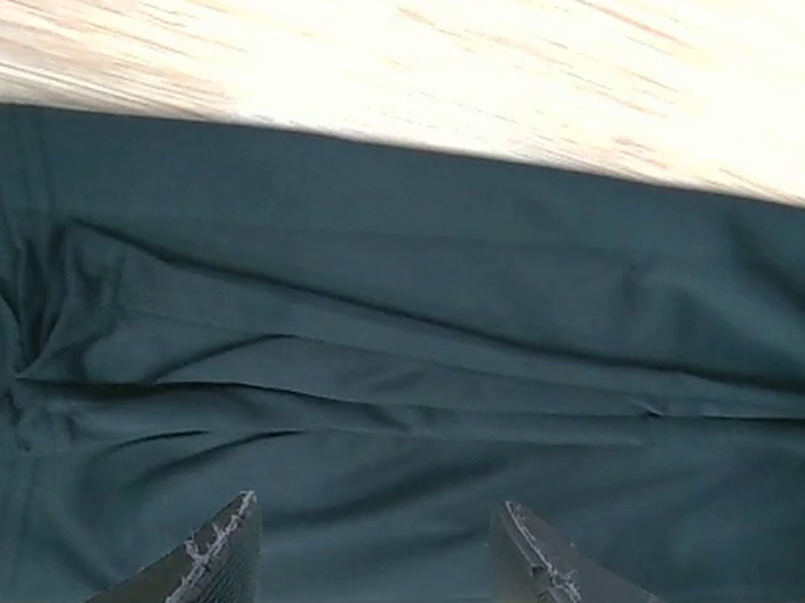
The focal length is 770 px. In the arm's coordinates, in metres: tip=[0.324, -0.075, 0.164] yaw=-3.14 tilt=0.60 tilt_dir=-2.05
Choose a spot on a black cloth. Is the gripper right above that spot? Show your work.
Black cloth: pixel (755, 398)
Where the gripper would land: (261, 332)
Gap right in the picture ~ 0.229 m
Gap up in the picture ~ -0.047 m
Picture right, in the arm's axes = (cos(yaw), sin(yaw)) = (cos(-3.14), sin(-3.14)) = (-1.000, -0.002)
Picture up, in the arm's axes = (-sin(yaw), cos(yaw)) = (0.002, -1.000)
Move = gap right * picture right + gap up * picture up = 0.229 * (-1.000, -0.002) + (-0.047) * (0.002, -1.000) = (-0.229, 0.047) m
New position = tip + move = (0.324, -0.075) + (-0.229, 0.047) = (0.095, -0.028) m
Length of the move = sqrt((-0.229)**2 + 0.047**2) = 0.234 m
Lined up (within 0.02 m)? 0.234 >= 0.02, so no
